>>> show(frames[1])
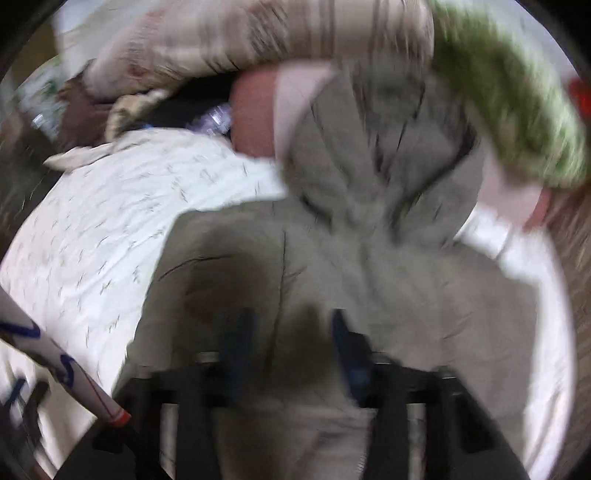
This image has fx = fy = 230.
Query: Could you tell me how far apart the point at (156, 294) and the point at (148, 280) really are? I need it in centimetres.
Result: 8.1 centimetres
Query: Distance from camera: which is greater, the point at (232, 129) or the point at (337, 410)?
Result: the point at (232, 129)
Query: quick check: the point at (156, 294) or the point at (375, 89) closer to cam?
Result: the point at (156, 294)
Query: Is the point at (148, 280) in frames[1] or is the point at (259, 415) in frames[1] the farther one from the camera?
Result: the point at (148, 280) in frames[1]
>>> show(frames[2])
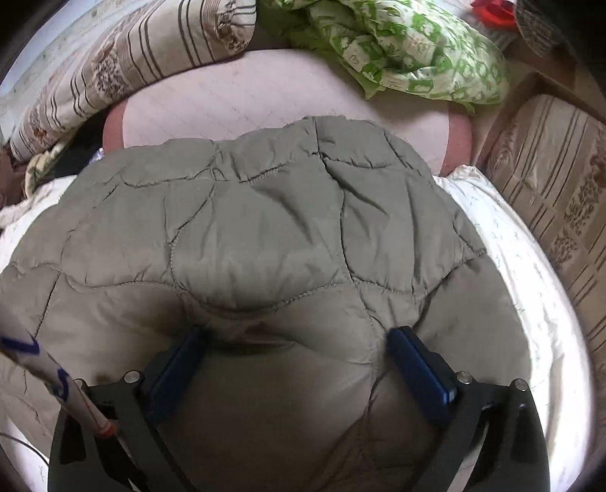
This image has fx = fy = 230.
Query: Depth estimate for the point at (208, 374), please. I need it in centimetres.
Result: 8.8 centimetres
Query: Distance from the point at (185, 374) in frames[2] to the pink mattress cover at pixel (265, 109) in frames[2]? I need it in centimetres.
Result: 38.1 centimetres
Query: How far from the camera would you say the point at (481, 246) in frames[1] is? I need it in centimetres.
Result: 28.6 centimetres
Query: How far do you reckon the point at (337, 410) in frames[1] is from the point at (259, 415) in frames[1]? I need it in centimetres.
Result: 6.4 centimetres
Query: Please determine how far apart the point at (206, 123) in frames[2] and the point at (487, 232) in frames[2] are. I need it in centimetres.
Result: 48.4 centimetres
